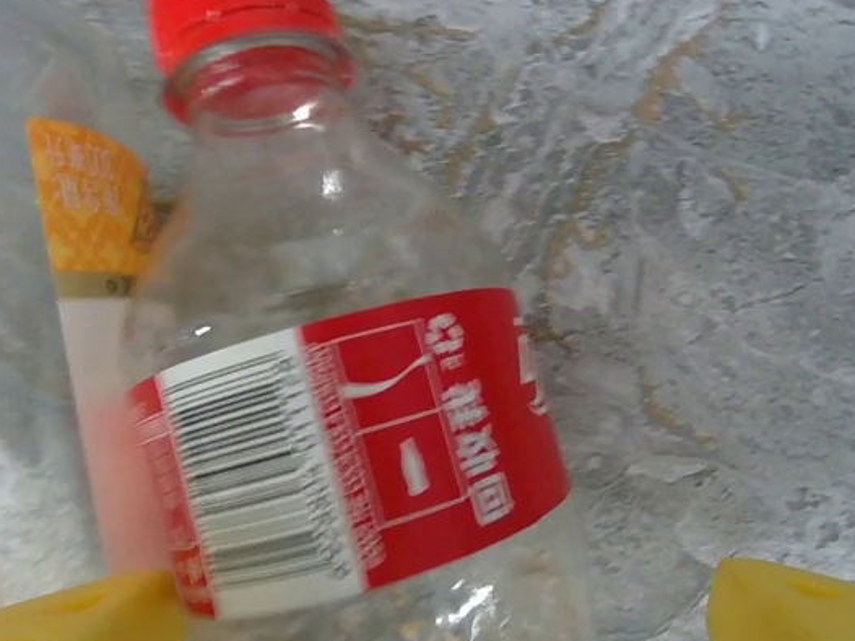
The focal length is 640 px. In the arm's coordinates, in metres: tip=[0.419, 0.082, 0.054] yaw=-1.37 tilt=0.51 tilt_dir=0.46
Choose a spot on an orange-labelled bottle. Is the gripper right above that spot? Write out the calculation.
Orange-labelled bottle: at (78, 207)
Going straight down, the gripper lands at: (470, 533)
Gap right in the image ≈ -0.060 m
Gap up in the image ≈ 0.061 m
Image right, in the arm's axes = (cos(yaw), sin(yaw)) = (cos(-1.37), sin(-1.37)) = (0.199, -0.980)
Image up, in the arm's axes = (-sin(yaw), cos(yaw)) = (0.980, 0.199)
Move = gap right × image right + gap up × image up = -0.060 × (0.199, -0.980) + 0.061 × (0.980, 0.199) = (0.048, 0.071) m
Target = tip + move = (0.419, 0.082) + (0.048, 0.071) = (0.467, 0.153) m
Distance to move = √(0.048² + 0.071²) = 0.086 m
Lined up (within 0.02 m)? 0.086 ≥ 0.02, so no
